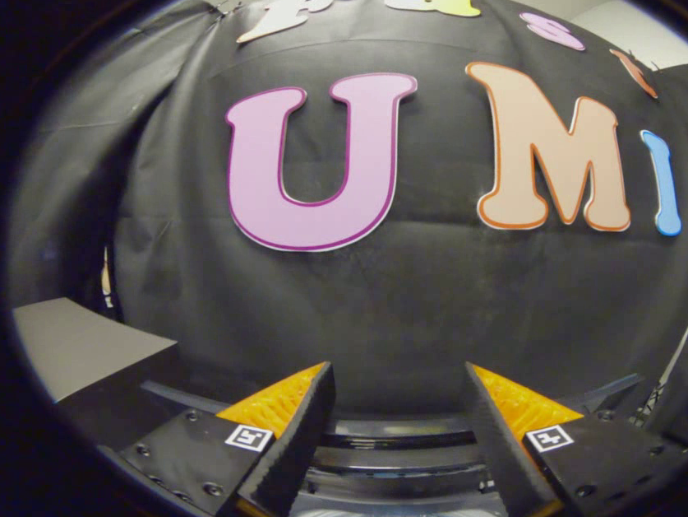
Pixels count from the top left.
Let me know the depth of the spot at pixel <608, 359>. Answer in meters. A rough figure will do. It's 0.28 meters away.
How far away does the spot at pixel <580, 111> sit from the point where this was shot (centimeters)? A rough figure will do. The depth is 24 centimeters.
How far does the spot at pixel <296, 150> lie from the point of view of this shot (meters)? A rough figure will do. Somewhere near 0.36 meters.
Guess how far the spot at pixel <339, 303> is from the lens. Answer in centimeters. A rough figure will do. Approximately 38 centimeters.
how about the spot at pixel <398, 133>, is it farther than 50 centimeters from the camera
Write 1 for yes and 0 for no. 0
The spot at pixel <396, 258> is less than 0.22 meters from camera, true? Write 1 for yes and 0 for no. 0
